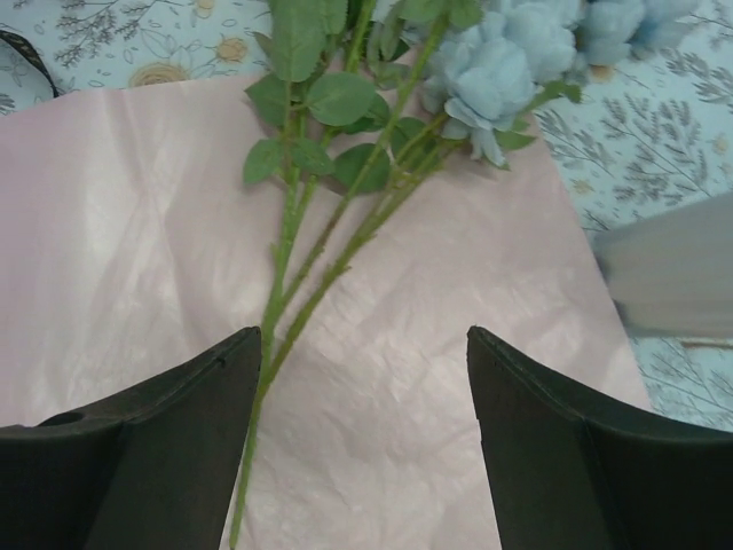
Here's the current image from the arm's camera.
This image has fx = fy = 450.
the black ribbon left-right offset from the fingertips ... left: 21.2 cm
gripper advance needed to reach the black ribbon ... 20.8 cm
